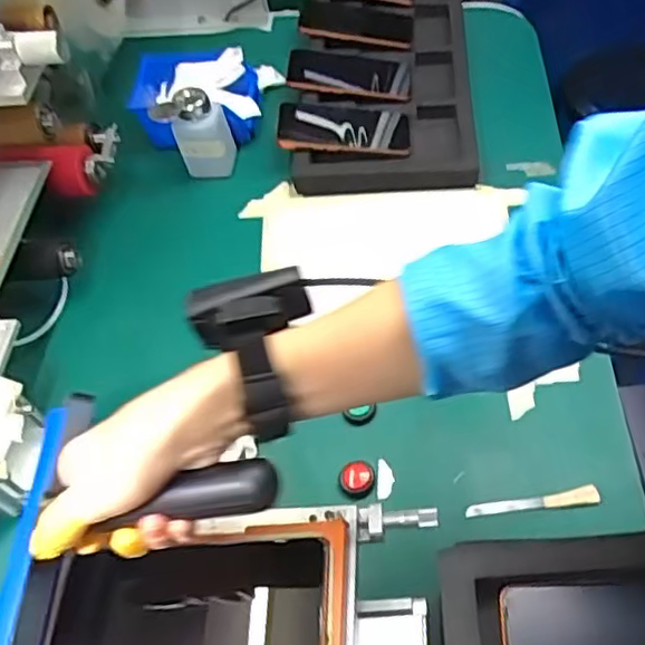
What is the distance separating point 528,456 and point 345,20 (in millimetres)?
653

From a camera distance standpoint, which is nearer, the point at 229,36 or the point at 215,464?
the point at 215,464

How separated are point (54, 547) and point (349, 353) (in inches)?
7.33

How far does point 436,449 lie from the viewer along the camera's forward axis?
1.959ft

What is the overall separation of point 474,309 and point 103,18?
687 millimetres

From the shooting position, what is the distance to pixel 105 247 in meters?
0.76

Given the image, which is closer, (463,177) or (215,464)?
(215,464)

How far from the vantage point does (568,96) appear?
1.26 m

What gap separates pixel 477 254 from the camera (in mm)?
351

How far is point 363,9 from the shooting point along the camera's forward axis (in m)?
0.94

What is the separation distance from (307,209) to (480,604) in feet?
1.69

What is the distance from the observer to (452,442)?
0.60 m

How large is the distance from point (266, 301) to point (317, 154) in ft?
1.47

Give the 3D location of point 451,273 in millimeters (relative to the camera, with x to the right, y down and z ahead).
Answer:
(71, -26, 353)

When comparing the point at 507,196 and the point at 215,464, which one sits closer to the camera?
the point at 215,464

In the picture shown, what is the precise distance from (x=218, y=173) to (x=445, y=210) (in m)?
0.27

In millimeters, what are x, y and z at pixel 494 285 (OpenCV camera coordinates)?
(90, -20, 336)

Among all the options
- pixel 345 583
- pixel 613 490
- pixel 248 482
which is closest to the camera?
pixel 248 482

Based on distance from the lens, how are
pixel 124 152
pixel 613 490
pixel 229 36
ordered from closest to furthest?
pixel 613 490 → pixel 124 152 → pixel 229 36

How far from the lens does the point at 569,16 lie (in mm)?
1276

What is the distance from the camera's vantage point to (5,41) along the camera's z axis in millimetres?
594

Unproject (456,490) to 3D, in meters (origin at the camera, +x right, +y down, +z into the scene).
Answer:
(0.120, 0.145, 0.575)

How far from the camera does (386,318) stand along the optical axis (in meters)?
0.36
